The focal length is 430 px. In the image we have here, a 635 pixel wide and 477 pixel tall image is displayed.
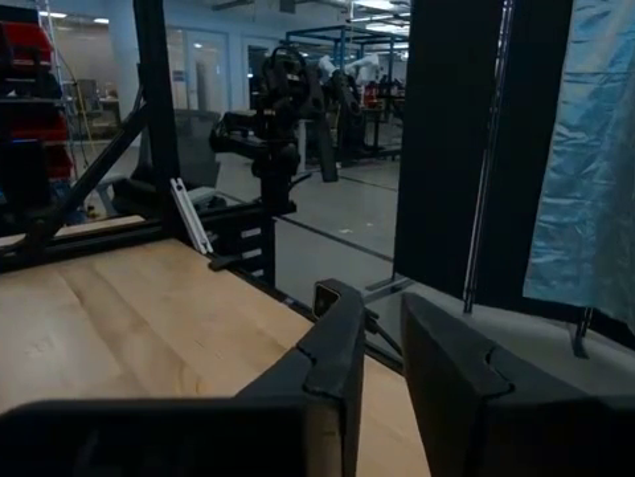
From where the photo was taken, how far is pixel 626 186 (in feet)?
5.64

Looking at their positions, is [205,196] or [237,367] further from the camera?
[205,196]

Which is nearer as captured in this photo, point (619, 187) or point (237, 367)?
point (237, 367)

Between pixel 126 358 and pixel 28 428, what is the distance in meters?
0.47

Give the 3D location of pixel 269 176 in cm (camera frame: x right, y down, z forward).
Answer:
(-10.5, -13.5, 95.1)

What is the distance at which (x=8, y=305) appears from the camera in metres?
0.56

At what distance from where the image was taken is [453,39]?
2.02 m

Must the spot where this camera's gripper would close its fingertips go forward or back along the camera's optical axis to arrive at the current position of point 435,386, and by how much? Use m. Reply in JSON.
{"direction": "back", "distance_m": 0.031}

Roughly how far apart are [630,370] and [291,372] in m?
2.21

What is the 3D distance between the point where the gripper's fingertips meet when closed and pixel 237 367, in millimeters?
366

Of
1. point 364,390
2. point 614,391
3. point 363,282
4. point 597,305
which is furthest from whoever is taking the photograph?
point 363,282

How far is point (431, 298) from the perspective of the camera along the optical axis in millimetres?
2377

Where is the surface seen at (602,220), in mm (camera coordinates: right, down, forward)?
(1259, -79, 1803)

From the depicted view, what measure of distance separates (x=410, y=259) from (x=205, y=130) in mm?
1292

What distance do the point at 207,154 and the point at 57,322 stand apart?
162.1 centimetres

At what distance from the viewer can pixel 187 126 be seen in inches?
83.79

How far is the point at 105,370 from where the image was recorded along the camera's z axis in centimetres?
43.7

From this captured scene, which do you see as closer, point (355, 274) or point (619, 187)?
point (619, 187)

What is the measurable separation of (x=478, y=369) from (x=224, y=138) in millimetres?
1057

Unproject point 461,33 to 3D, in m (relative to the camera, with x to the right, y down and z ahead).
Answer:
(0.679, -0.967, 1.983)

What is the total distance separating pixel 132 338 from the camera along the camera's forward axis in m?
0.49

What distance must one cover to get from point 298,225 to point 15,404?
309.6cm

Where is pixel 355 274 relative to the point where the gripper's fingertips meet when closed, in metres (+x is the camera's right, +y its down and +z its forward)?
(0.214, 0.201, 2.485)

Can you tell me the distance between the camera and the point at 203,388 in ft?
1.35

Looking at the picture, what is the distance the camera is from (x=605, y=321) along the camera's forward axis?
192.6 cm

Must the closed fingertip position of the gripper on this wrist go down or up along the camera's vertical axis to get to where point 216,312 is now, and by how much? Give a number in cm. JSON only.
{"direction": "down", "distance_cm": 7.3}

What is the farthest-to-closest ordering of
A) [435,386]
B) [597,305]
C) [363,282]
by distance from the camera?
[363,282]
[597,305]
[435,386]
